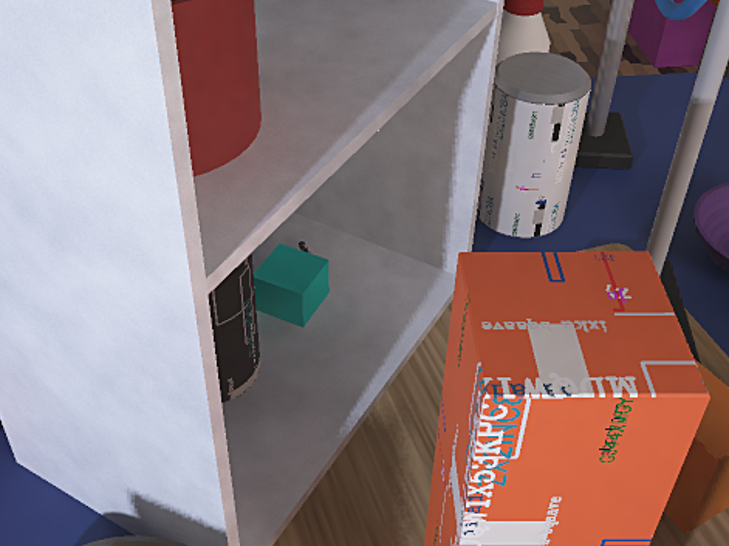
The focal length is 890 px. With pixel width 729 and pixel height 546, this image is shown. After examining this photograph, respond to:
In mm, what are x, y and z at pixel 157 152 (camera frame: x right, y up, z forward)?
(-65, 38, 274)

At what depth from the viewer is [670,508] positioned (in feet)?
1.601

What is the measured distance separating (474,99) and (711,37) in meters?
0.133

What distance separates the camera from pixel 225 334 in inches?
19.36

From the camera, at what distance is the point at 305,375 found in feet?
1.806

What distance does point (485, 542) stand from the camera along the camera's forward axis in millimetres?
324

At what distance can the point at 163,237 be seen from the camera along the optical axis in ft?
0.981

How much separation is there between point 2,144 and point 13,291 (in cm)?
8.8

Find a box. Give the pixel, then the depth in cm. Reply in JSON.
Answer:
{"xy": [554, 430], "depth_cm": 28.2}

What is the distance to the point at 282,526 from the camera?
1.561 feet

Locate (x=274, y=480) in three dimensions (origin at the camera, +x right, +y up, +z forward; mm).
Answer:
(-50, -114, 494)

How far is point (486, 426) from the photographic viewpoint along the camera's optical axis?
27.9 centimetres

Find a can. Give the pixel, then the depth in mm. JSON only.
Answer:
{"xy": [531, 143], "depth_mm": 604}

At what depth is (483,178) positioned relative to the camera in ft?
2.136
